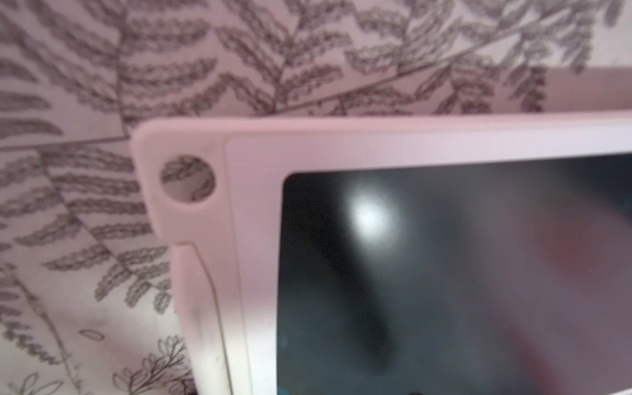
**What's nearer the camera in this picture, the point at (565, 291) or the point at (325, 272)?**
The point at (325, 272)

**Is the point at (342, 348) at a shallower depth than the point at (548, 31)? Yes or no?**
No

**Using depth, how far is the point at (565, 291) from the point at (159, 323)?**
4.4 inches

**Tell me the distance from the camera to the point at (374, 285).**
3.0 inches

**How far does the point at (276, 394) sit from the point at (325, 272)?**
1.6 inches

